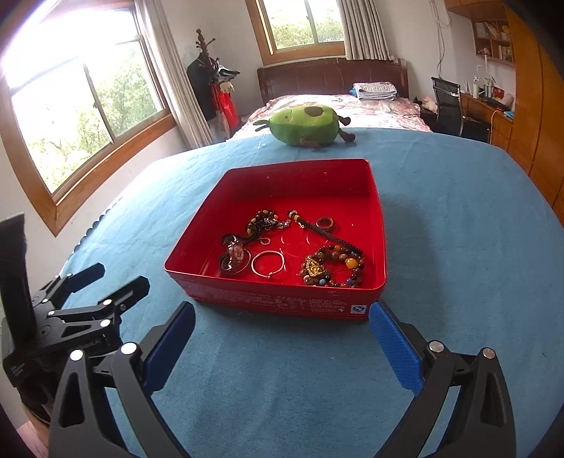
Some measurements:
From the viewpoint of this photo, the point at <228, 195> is 380 mm away.
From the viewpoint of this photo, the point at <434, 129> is 1589 mm away.
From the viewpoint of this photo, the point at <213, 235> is 338 mm away.
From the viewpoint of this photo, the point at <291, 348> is 208 mm away.
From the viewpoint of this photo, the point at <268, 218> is 339 mm away.
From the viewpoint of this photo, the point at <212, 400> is 178 mm away.
